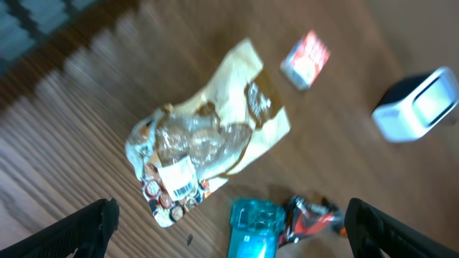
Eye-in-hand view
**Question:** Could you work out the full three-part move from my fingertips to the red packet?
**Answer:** 0.111 m right, 0.004 m up, 0.293 m forward

